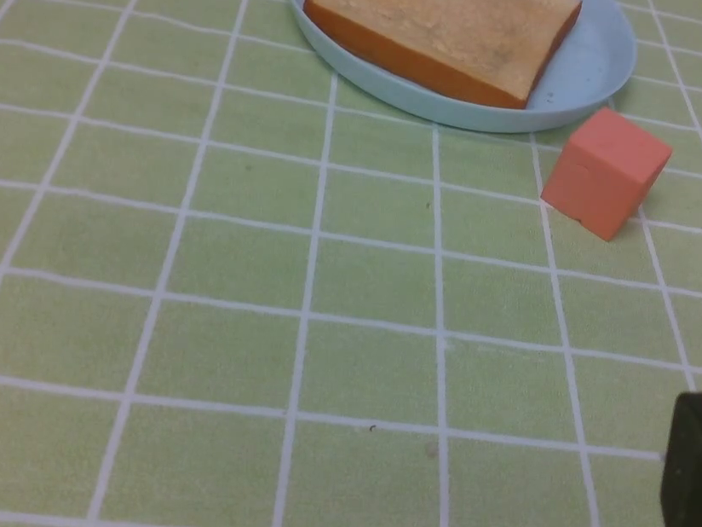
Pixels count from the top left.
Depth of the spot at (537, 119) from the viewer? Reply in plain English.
The spot at (537, 119) sits 345 millimeters from the camera.
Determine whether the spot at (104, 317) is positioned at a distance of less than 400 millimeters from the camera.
yes
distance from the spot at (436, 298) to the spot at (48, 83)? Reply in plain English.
The spot at (48, 83) lies at a distance from the spot at (436, 298) of about 183 millimeters.
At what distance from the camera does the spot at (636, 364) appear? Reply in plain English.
From the viewpoint of this photo, the spot at (636, 364) is 280 millimeters away.
